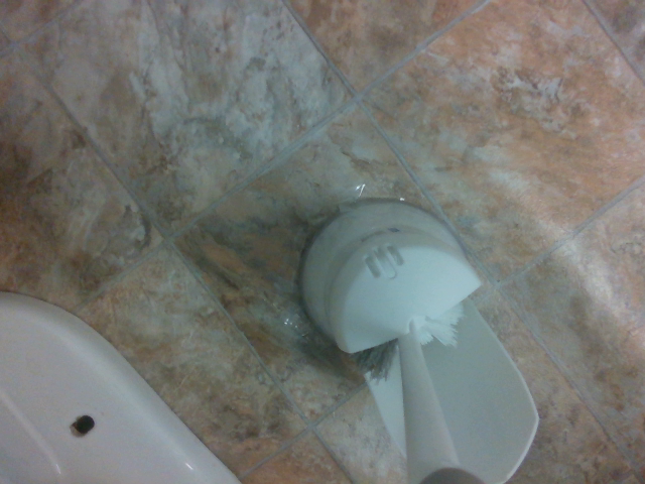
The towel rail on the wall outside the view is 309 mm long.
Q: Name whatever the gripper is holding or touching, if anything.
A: Nothing; no gripper is visible
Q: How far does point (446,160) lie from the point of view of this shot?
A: 416 millimeters
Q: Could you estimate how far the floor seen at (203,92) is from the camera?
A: 405 millimeters
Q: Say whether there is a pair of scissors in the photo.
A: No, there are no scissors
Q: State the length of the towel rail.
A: 309 mm
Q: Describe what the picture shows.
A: A white toilet brush stands in a white holder on a brown and grey tiled floor, with part of a white porcelain fixture with a small dark hole at the lower left.
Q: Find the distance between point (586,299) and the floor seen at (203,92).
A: 298 millimeters
